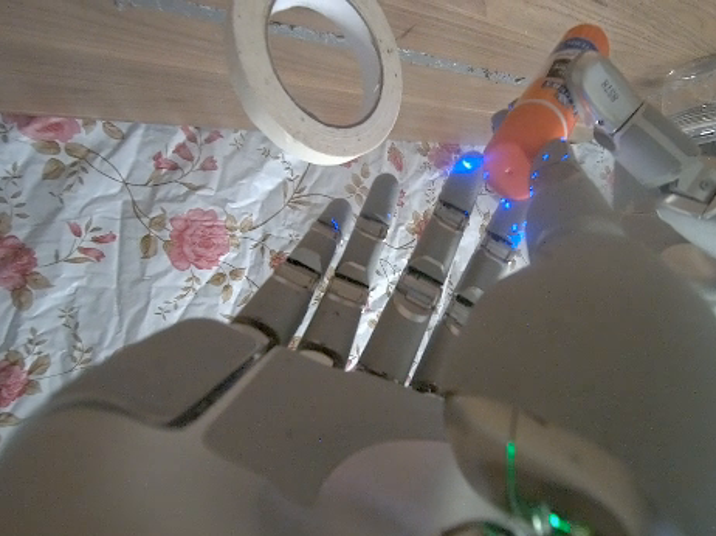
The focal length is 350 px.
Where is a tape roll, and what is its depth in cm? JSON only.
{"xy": [326, 144], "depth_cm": 21.8}
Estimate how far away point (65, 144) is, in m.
0.402
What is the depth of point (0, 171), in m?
0.376
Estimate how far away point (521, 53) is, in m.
0.367
